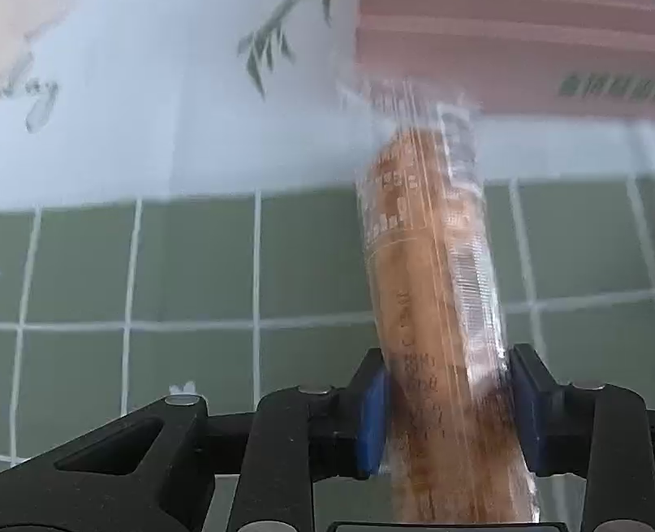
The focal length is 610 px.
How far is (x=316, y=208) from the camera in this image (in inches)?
8.41

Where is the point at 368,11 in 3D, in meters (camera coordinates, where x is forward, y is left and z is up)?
(0.174, -0.010, 0.077)

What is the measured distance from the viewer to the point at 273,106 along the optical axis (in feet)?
0.757

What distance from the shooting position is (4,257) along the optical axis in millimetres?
218

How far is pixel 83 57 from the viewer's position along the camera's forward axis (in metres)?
0.252

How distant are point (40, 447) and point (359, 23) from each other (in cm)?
17.8

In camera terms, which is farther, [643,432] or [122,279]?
[122,279]

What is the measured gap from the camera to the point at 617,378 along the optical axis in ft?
0.594

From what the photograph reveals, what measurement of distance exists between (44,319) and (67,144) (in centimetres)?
7.3

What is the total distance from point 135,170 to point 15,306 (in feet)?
0.233

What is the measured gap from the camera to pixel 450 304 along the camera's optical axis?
125 mm

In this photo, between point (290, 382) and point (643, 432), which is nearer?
point (643, 432)

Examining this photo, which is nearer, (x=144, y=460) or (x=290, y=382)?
(x=144, y=460)

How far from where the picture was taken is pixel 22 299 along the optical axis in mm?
211

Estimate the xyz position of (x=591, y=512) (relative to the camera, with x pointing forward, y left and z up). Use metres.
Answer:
(0.062, -0.029, -0.029)

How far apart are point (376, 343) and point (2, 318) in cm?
14.2

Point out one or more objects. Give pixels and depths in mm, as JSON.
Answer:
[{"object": "pink box", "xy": [596, 58], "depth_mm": 179}, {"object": "long bread stick", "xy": [434, 293], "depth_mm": 126}, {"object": "green checked tablecloth", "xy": [78, 262], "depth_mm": 214}]

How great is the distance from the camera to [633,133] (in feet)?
0.699
